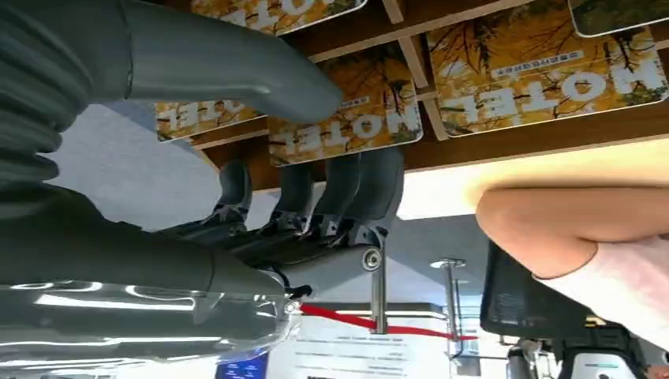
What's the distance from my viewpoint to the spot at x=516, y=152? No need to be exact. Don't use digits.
one hundred twenty-four millimetres
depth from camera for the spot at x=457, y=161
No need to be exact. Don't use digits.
one hundred thirty millimetres
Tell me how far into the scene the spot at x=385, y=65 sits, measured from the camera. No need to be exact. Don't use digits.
one hundred twenty-two millimetres
